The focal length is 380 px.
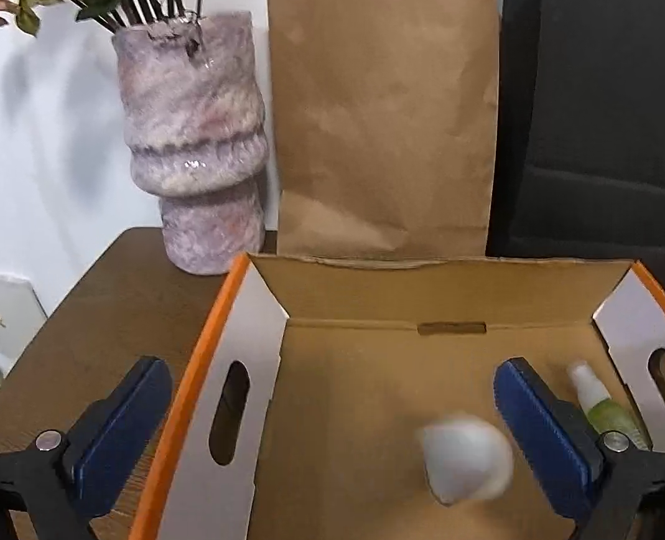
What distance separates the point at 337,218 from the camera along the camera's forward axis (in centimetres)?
36.0

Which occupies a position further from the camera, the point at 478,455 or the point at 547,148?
the point at 547,148

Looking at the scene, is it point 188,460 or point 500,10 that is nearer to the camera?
point 188,460

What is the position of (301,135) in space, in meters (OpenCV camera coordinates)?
(-0.028, -0.121, 0.331)

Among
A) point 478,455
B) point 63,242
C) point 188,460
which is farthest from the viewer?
point 63,242

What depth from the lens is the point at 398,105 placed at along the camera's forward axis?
29.3 centimetres

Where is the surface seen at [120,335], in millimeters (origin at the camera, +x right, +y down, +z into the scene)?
(-184, 59, 295)

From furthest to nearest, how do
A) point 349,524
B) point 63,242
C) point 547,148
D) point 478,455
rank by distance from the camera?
point 63,242 > point 547,148 > point 478,455 > point 349,524

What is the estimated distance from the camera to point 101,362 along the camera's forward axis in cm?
27.0

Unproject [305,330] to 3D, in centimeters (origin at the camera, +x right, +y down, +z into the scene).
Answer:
(-2.1, 4.8, 30.2)

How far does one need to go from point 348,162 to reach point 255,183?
0.318ft

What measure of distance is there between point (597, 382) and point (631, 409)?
50 mm

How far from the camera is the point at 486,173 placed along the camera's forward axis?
0.310 m

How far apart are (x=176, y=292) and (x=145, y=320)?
44 mm

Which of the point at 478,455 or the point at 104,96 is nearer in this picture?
the point at 478,455

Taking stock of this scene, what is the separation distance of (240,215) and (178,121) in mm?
113

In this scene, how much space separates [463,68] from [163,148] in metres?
0.250

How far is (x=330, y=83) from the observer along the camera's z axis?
0.299 m

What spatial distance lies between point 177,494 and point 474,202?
1.025 ft

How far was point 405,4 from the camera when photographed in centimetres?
25.0

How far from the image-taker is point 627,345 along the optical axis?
241mm

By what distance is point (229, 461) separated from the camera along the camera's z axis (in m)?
0.183

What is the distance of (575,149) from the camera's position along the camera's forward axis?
25.0 centimetres
